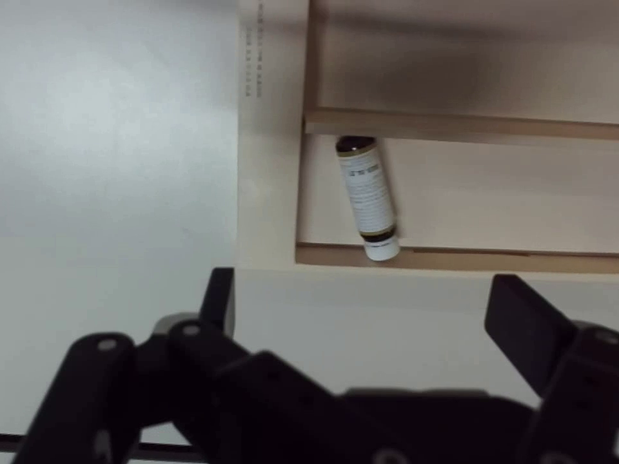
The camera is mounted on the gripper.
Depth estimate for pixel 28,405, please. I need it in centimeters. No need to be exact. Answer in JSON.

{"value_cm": 36}

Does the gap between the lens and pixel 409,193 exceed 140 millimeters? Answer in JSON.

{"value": true}

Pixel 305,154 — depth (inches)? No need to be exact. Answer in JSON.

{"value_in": 11}

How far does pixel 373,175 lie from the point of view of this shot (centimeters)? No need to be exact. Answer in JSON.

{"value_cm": 28}

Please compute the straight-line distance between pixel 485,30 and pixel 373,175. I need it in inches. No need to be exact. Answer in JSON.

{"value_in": 4}

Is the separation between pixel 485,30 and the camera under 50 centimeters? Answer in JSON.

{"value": true}

